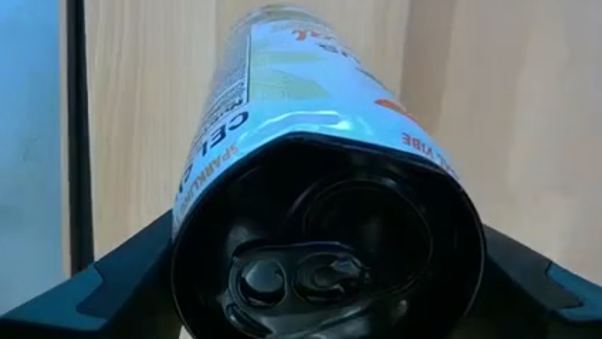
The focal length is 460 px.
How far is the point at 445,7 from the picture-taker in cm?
30.3

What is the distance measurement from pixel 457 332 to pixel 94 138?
0.909 ft

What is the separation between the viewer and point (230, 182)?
72 mm

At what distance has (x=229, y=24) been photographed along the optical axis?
27.5 cm

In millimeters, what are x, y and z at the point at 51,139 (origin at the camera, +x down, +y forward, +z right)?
(-84, 1241, -714)

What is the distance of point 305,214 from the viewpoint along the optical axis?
76 millimetres

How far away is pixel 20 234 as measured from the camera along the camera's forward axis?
4.387ft

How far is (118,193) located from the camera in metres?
0.309

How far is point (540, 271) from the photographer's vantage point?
76 mm

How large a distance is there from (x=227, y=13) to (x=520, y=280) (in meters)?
0.242

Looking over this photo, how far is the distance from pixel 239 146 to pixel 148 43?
0.781 feet

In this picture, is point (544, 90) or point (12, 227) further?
point (12, 227)

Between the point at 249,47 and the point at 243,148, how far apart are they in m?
0.065

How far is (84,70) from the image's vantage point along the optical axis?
0.304 metres

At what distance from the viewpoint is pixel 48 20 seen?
3.785ft

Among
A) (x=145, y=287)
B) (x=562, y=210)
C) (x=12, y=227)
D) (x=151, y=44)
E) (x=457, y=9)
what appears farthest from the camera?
(x=12, y=227)

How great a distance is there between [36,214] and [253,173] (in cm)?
147.6

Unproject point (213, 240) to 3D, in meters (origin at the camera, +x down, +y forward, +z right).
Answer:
(0.012, 0.077, -0.015)

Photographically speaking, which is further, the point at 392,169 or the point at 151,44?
the point at 151,44

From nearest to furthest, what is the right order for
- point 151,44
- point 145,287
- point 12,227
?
point 145,287 < point 151,44 < point 12,227

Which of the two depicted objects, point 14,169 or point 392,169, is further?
point 14,169

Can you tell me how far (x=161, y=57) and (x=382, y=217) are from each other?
24.3 cm

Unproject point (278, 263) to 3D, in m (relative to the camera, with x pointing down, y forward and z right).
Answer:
(0.015, 0.077, -0.004)
